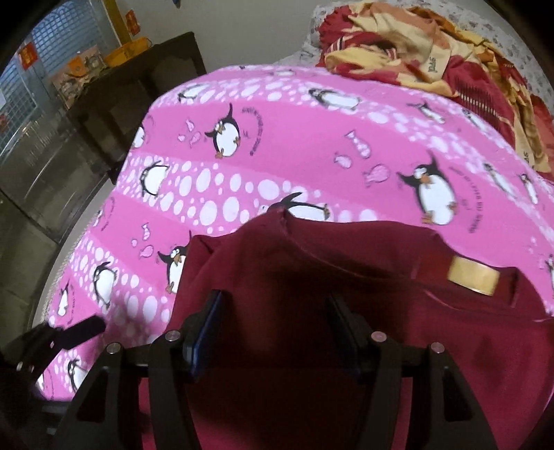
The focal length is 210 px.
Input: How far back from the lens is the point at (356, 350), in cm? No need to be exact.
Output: 7
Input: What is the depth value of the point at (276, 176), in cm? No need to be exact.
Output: 17
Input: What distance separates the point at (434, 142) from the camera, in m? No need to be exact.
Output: 0.13
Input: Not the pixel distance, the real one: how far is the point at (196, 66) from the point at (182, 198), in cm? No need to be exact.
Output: 161
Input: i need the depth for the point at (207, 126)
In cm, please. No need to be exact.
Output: 20
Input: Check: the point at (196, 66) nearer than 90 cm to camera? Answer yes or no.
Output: no
